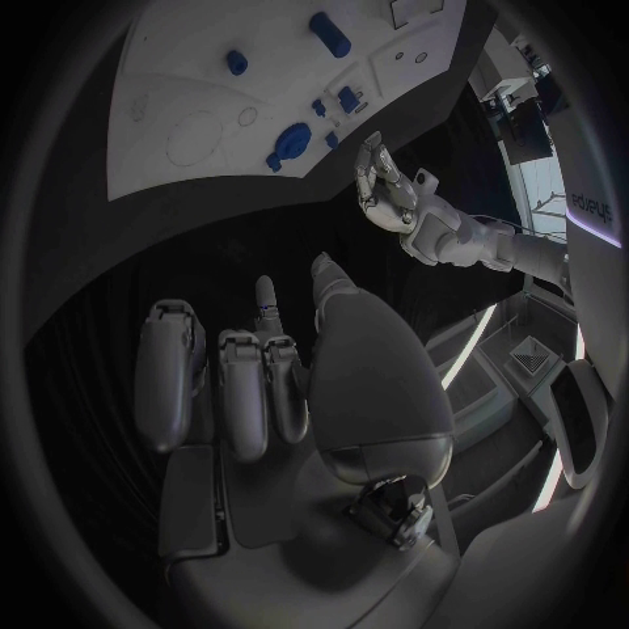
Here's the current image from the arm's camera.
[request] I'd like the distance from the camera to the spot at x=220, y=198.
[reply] roughly 26.3 cm
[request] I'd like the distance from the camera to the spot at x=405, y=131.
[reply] roughly 40.1 cm
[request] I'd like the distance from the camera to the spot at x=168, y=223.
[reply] roughly 20.9 cm
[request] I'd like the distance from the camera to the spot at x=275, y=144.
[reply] roughly 21.9 cm
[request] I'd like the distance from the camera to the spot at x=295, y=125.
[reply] roughly 19.9 cm
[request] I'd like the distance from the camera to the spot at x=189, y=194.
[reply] roughly 19.6 cm
